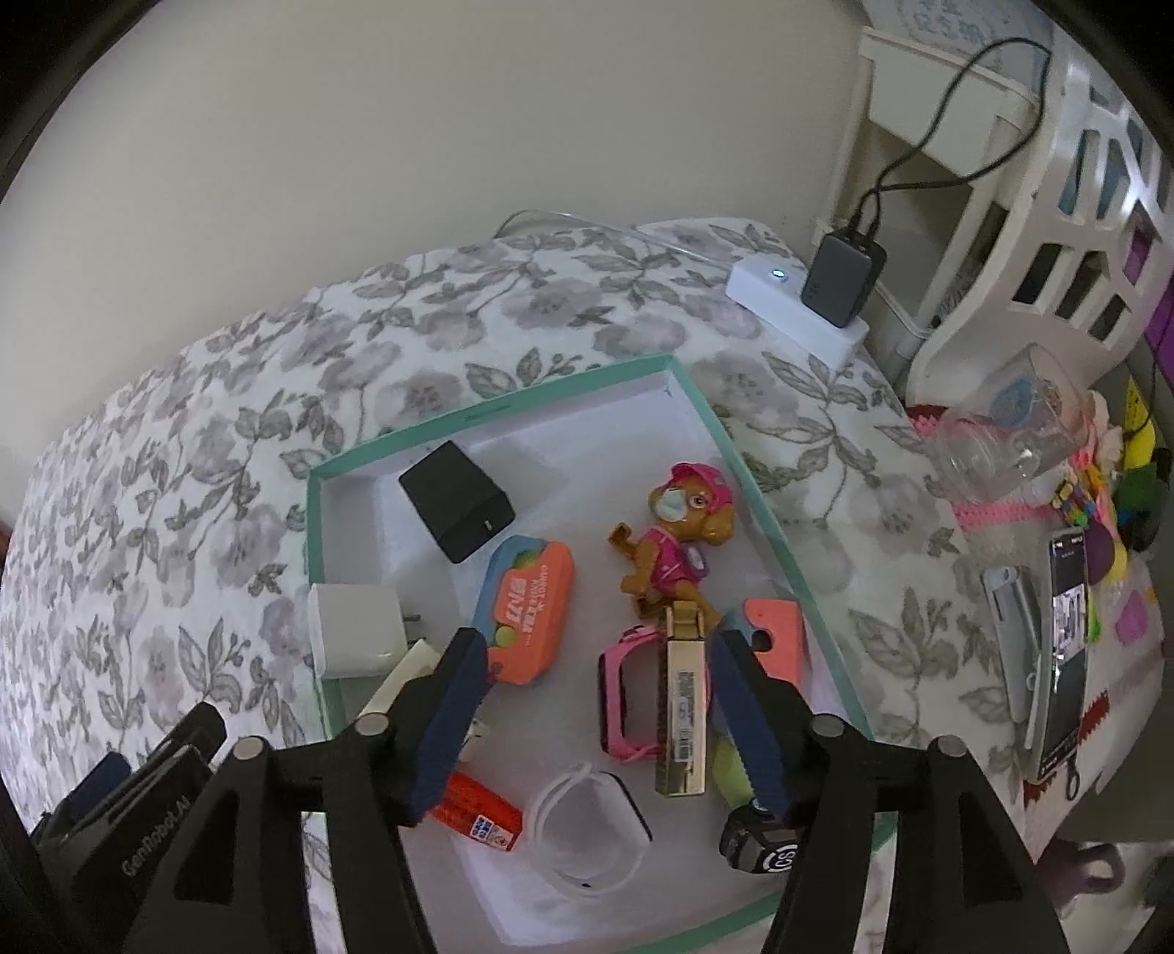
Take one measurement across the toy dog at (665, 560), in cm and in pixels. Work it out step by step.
Physical size: about 7.3 cm
Opposite edges: (657, 616), (682, 462)
Size in the image = sqrt((682 - 657)^2 + (616 - 462)^2) = 156 px
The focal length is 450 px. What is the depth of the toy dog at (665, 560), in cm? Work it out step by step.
Depth = focal length * physical size / size in the image = 450 * 7.3 / 156 = 21.1 cm
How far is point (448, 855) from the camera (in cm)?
16.1
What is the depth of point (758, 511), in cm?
21.6
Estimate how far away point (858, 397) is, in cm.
28.1
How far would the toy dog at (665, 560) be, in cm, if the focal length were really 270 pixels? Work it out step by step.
Depth = focal length * physical size / size in the image = 270 * 7.3 / 156 = 12.6 cm
